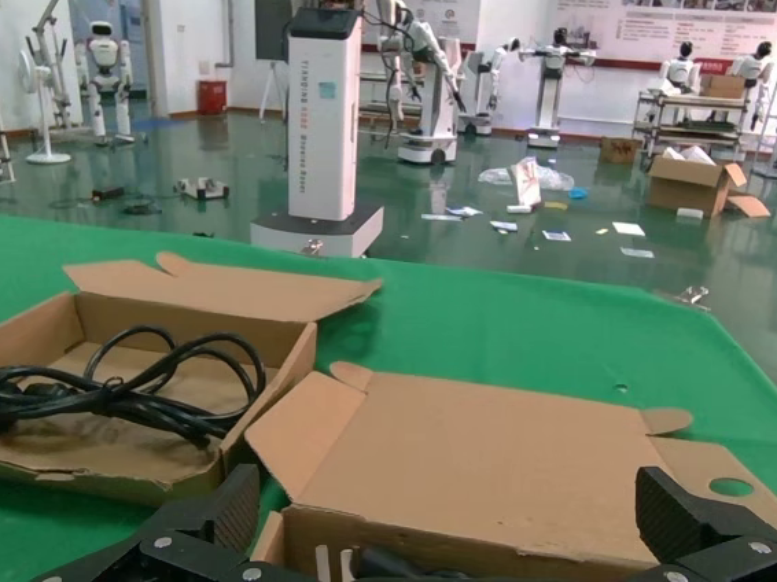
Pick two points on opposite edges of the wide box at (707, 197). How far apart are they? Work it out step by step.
Real span ≈ 39.9 cm
Opposite edges: (706, 216), (711, 165)
Apparent span = √((711 - 706)² + (216 - 165)²) = 51 px
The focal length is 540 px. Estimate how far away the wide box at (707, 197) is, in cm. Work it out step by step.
Distance = focal length × real span / apparent span = 540 × 39.9 / 51 = 422.5 cm
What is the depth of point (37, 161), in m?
4.756
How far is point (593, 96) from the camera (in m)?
6.490
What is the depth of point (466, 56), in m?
6.537
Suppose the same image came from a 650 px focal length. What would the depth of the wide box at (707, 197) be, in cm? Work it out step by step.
Distance = focal length × real span / apparent span = 650 × 39.9 / 51 = 508.5 cm
